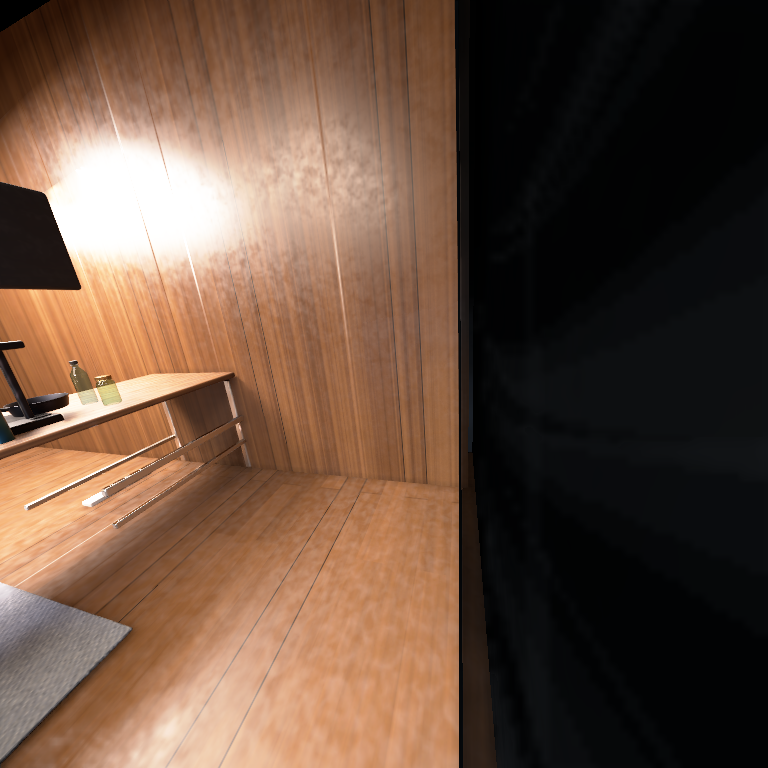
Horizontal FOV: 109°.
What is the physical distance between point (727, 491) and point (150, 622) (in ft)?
5.497

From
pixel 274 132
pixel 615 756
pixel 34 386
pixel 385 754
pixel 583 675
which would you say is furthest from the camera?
pixel 34 386

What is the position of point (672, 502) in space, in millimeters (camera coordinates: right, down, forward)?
(114, 47, 106)

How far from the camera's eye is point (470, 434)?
1977 mm

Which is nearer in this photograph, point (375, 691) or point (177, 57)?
point (375, 691)

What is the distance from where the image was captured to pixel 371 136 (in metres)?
1.232

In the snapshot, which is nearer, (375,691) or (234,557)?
(375,691)

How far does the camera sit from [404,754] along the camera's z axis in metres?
0.695

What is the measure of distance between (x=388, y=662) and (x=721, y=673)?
3.730 ft

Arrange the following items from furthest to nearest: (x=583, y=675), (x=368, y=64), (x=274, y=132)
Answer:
(x=274, y=132) → (x=368, y=64) → (x=583, y=675)

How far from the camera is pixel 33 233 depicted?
1067 millimetres

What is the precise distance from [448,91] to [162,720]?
2.405 m

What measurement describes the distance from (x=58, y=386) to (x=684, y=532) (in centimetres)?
380.6

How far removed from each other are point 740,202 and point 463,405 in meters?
1.464

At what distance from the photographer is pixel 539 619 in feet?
0.952

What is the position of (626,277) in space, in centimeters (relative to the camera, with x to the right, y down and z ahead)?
(12.1, -5.3, 13.5)

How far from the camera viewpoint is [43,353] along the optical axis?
2.328 meters

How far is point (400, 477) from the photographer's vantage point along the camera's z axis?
174.5 centimetres

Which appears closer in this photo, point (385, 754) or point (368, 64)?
point (385, 754)

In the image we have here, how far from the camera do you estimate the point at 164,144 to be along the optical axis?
149.7cm

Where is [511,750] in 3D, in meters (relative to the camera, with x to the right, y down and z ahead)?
(0.219, 0.628, 0.462)

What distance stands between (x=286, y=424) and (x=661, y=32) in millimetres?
1965

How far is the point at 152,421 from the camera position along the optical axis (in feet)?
7.282
